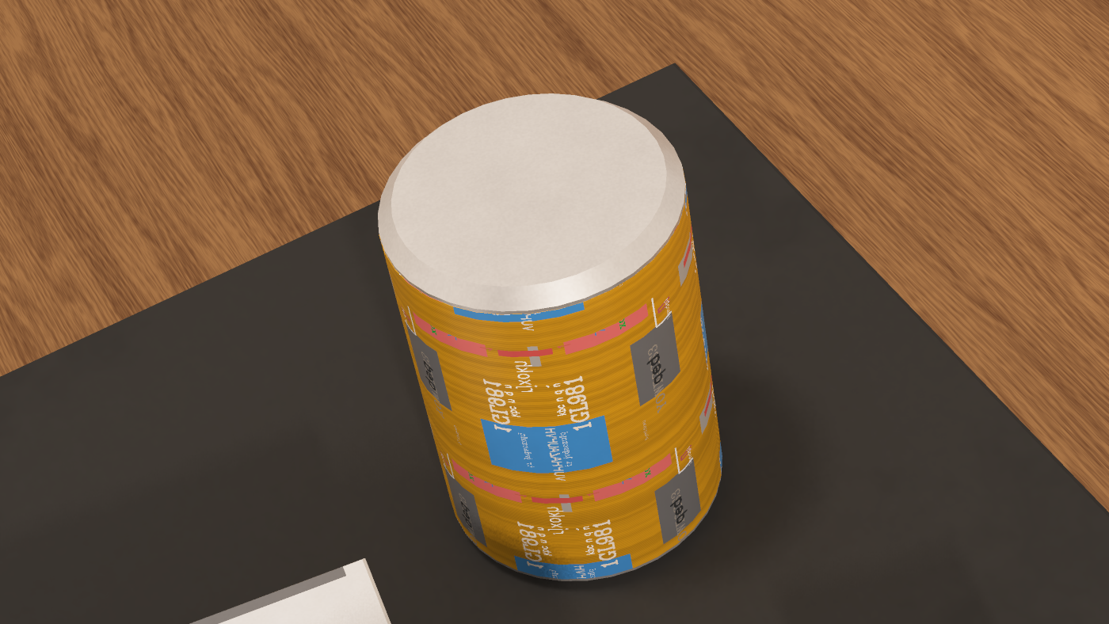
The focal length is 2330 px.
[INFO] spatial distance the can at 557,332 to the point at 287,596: 0.100 m
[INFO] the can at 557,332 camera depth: 0.535 m
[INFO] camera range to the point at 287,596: 0.572 m
